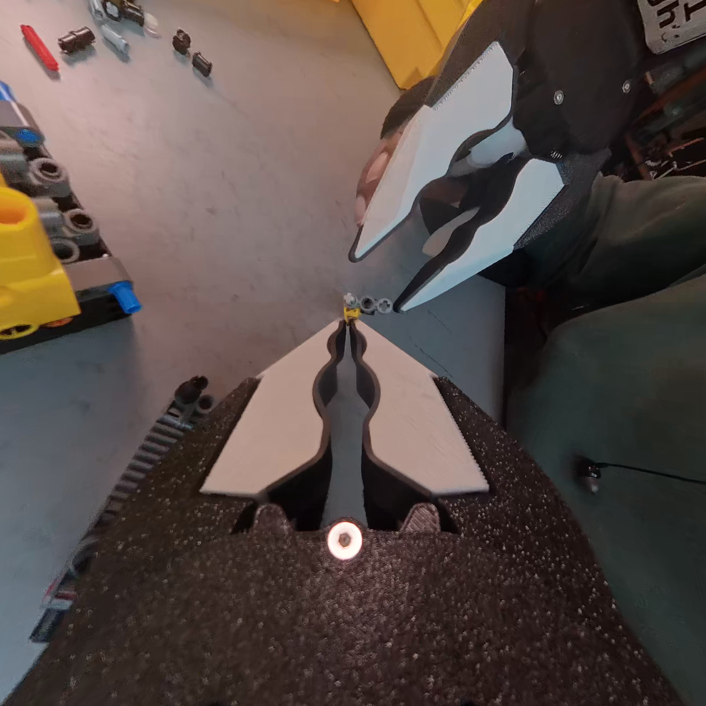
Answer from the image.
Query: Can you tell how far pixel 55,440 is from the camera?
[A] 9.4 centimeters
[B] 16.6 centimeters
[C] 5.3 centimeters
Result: A
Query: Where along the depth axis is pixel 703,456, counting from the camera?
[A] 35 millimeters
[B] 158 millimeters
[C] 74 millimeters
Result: B
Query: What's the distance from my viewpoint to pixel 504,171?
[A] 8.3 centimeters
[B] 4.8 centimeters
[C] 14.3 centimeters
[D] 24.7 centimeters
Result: C
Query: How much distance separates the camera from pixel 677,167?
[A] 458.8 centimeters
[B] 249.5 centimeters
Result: B
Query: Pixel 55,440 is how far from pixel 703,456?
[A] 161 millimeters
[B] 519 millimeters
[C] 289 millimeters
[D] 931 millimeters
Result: C
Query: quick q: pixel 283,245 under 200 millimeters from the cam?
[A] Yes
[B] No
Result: A
